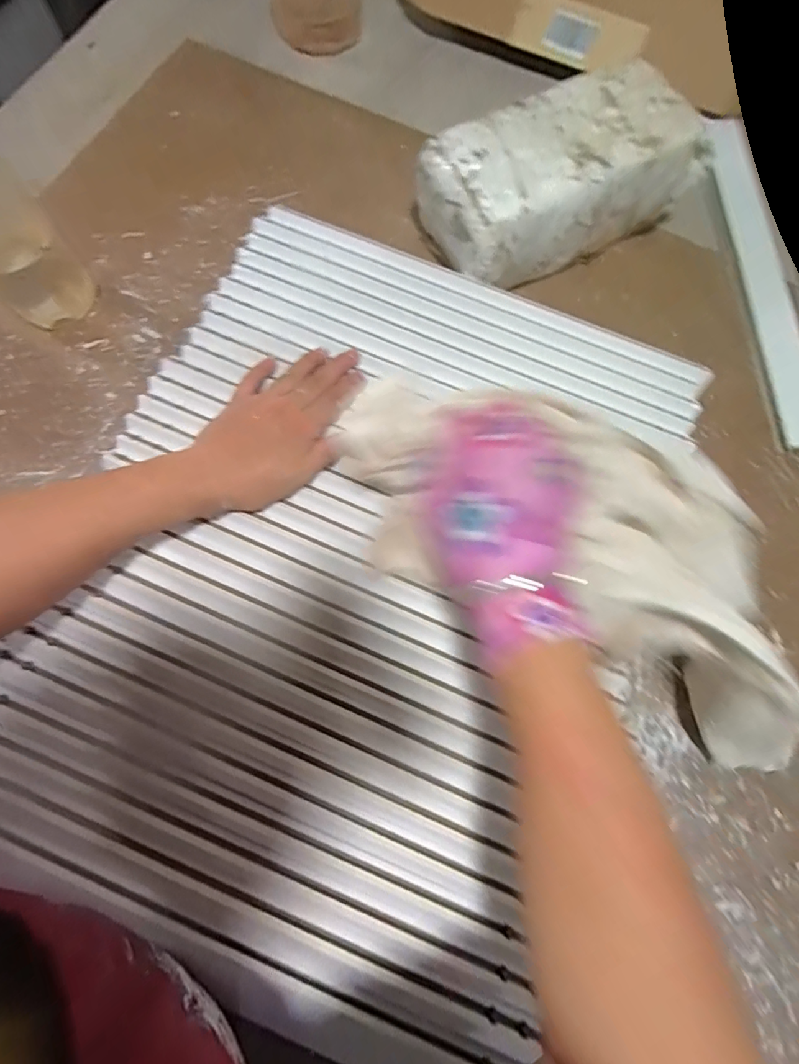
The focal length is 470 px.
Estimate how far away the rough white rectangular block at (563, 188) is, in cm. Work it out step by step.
Edges: (424, 232), (701, 117)
Physical size ≈ 28.1 cm
Apparent size = √((701 - 424)² + (232 - 117)²) = 300 px
Depth = focal length · physical size / apparent size = 470 · 28.1 / 300 = 44.0 cm
